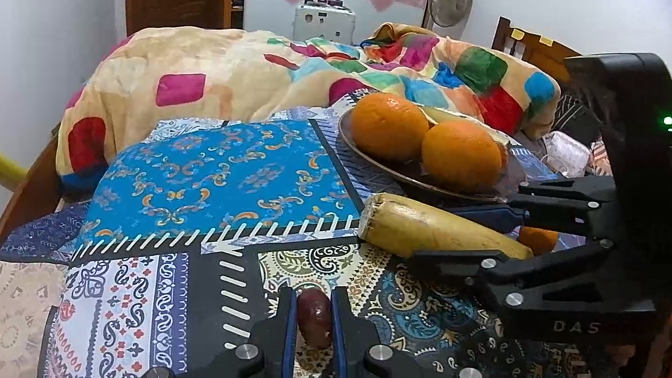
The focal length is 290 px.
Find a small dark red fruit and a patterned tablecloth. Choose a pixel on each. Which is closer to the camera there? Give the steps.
Small dark red fruit: pixel (314, 325), depth ≈ 11.6 cm
Patterned tablecloth: pixel (219, 182), depth ≈ 21.4 cm
Comparison: 11.6 < 21.4
Closer to the camera: small dark red fruit
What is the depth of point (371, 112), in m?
0.212
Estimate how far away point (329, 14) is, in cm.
139.4
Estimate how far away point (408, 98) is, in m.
0.568
